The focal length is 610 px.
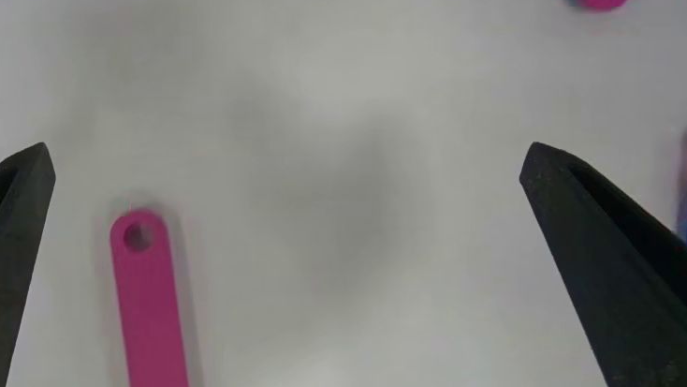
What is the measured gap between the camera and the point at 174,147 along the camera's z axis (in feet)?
0.639

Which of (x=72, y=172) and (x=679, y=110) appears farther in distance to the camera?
(x=679, y=110)

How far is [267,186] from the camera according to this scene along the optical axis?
20.1 cm

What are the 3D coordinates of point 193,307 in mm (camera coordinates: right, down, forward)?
(-49, 37, 192)

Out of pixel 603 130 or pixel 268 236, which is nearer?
pixel 268 236

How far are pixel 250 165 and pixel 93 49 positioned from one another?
0.065 meters

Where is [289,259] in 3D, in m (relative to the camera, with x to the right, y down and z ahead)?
(-0.019, 0.022, 0.201)

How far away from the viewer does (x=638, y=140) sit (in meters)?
0.236

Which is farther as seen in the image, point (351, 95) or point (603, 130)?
point (603, 130)

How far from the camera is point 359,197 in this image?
0.209 meters

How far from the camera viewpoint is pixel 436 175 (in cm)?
21.6

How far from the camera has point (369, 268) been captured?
8.17 inches

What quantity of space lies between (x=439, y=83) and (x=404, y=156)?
0.029m

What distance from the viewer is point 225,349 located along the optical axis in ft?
0.635

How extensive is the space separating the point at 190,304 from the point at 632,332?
0.440 ft

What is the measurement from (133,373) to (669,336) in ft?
0.484

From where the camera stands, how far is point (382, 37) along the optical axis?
216 millimetres
